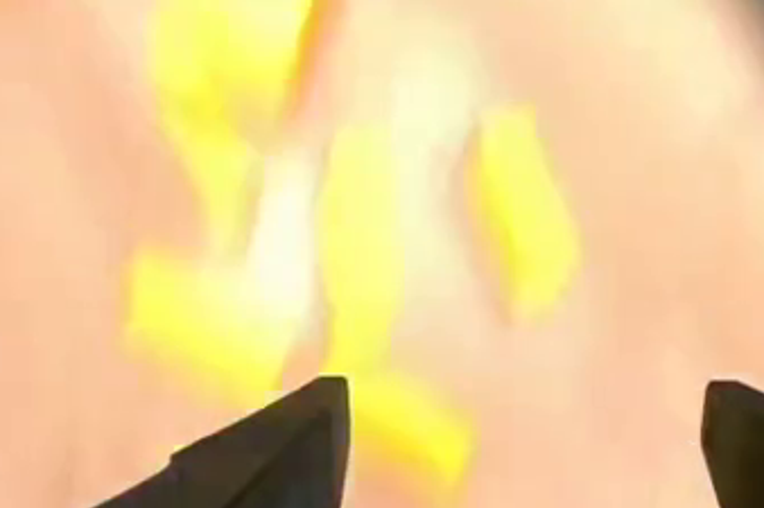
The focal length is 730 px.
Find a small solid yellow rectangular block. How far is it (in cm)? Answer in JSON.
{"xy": [532, 231], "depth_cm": 35.5}
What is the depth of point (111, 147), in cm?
32.9
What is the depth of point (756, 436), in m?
0.091
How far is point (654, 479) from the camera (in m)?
0.348
